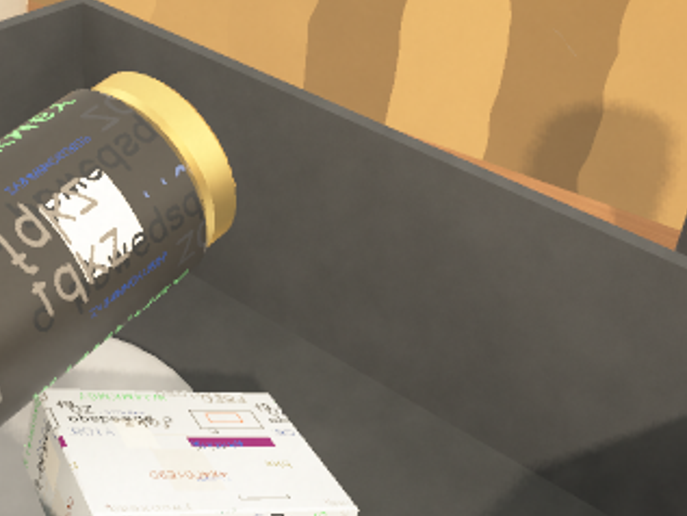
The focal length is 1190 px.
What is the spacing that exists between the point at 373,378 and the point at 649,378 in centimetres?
13.1

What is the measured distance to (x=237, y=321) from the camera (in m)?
0.561

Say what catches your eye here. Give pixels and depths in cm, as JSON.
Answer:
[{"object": "box", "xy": [183, 491], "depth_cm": 35.3}, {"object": "jar", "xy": [18, 263], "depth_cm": 34.4}]

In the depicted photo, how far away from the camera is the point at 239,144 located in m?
0.534

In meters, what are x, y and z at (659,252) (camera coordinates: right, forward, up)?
(0.109, 0.431, 0.002)

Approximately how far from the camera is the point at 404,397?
531mm

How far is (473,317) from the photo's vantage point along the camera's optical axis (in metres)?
0.490

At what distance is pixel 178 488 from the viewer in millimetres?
353

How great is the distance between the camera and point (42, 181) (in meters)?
0.358

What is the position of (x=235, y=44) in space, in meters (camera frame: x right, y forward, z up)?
(-0.104, 1.134, 0.202)

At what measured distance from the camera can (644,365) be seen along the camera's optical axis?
0.449 metres

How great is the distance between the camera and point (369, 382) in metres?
0.537
